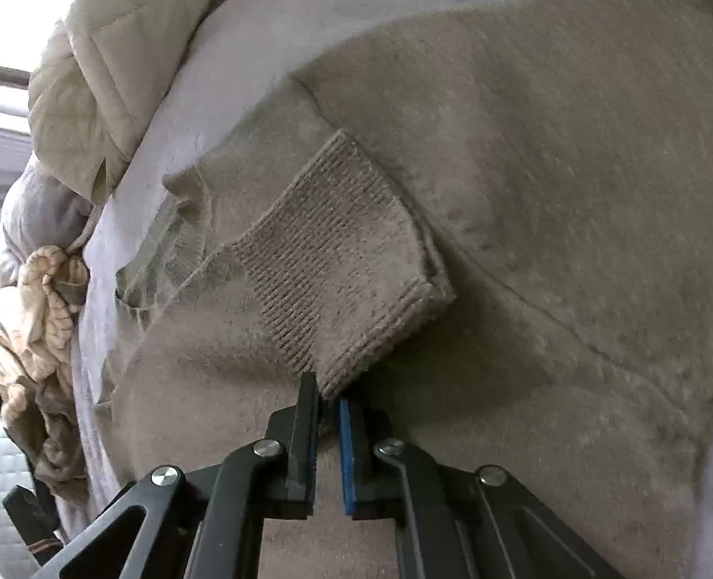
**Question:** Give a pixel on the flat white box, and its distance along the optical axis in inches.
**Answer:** I can't see the flat white box here.

**Question:** Locate the ribbed sleeve cuff and estimate the distance from the camera (inches).
**Answer:** (334, 267), 4.5 in

